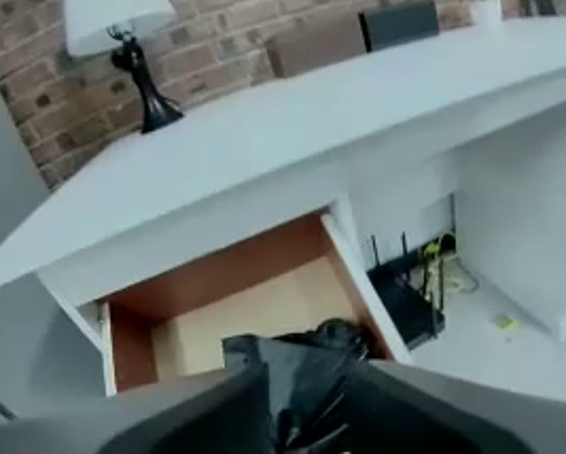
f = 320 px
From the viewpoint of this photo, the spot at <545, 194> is 599 mm away.
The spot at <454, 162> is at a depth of 859 mm.
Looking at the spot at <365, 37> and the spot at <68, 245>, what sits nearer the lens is the spot at <68, 245>.
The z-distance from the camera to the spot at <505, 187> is 712 mm.
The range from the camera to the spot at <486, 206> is 813 mm.
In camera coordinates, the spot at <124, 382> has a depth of 321 mm.
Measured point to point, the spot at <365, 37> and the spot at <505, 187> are 523 mm apart.
